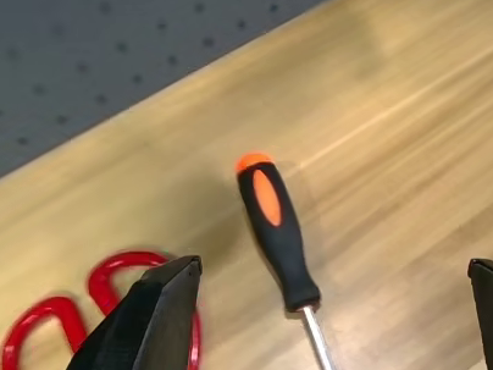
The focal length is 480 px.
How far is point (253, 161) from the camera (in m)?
0.248
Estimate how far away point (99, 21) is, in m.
0.232
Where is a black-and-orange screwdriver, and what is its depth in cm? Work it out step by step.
Location: (262, 189)
Endpoints: (287, 308), (320, 297)
Size in pixels = sqrt((320 - 287)**2 + (308 - 297)**2) = 35 px
Real size ~ 1.7 cm
Distance from the camera = focal length * real size / size in pixels = 480 * 1.7 / 35 = 23.3 cm
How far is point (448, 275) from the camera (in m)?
0.233
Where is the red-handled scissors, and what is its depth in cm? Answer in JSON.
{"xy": [59, 308], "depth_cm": 23.3}
